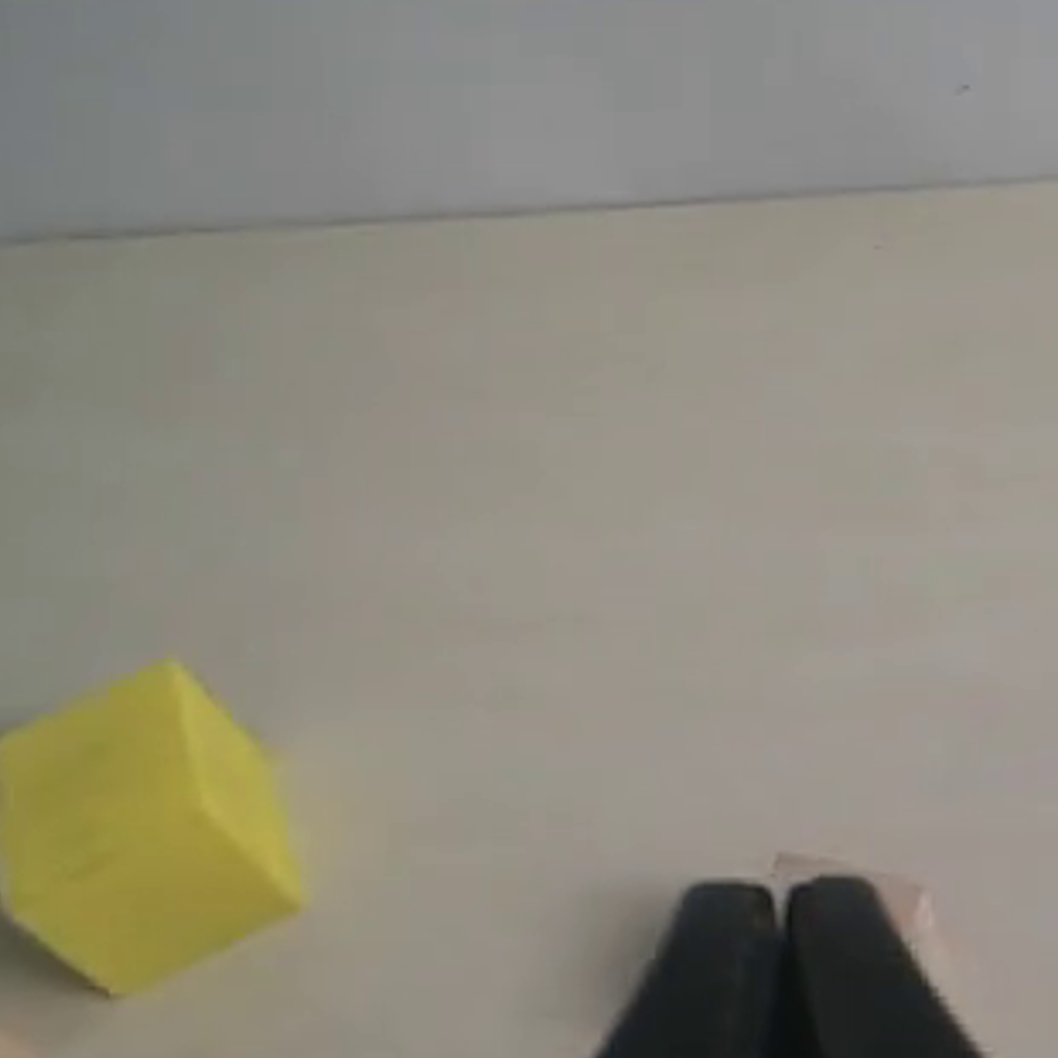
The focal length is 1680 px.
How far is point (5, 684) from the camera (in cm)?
58.4
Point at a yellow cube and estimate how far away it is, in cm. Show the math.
Position in the image: (138, 824)
Endpoints: (2, 895), (267, 769)
Span in pixels = √((267 - 2)² + (895 - 769)²) = 293 px
True span ≈ 8.5 cm
Distance = focal length · true span / span in pixels = 1680 · 8.5 / 293 = 48.7 cm
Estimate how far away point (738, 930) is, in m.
0.106
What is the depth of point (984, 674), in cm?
49.2
